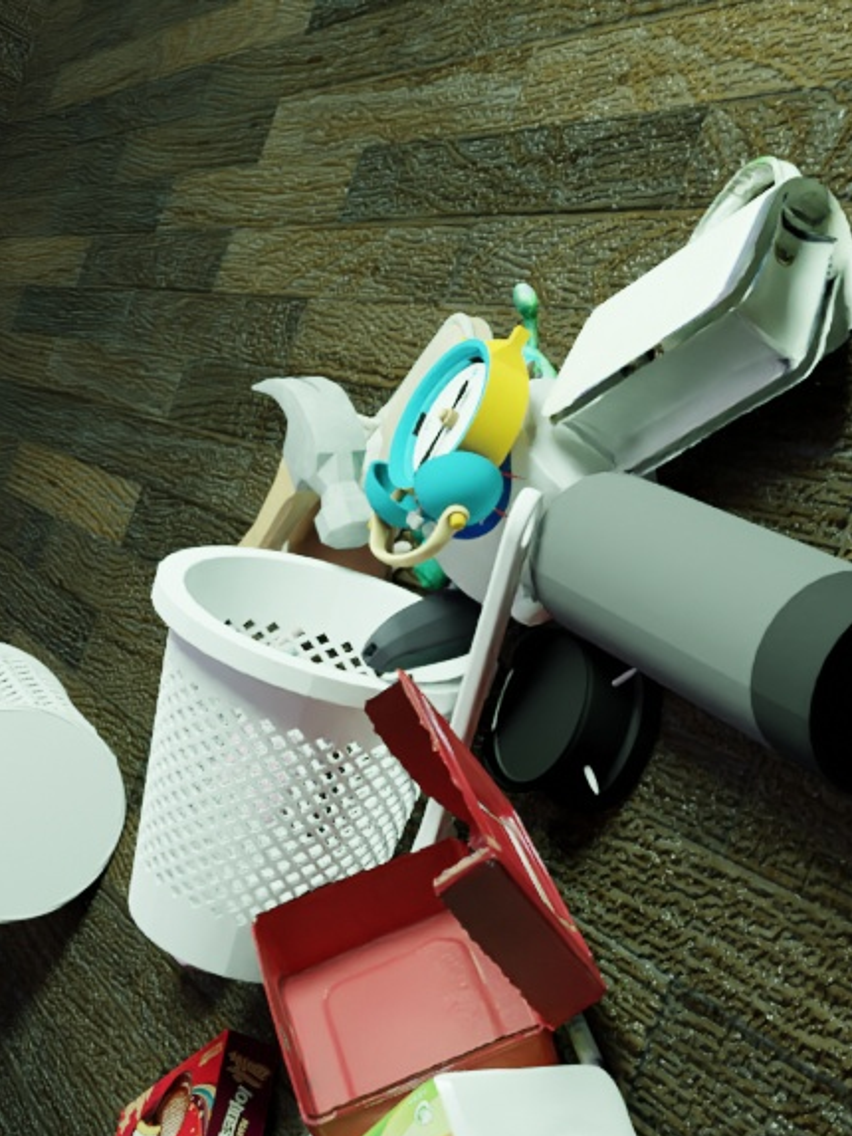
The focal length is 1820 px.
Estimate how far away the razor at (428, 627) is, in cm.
98.7
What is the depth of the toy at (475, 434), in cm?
106.6
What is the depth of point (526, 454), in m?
0.905
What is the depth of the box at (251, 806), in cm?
123.1
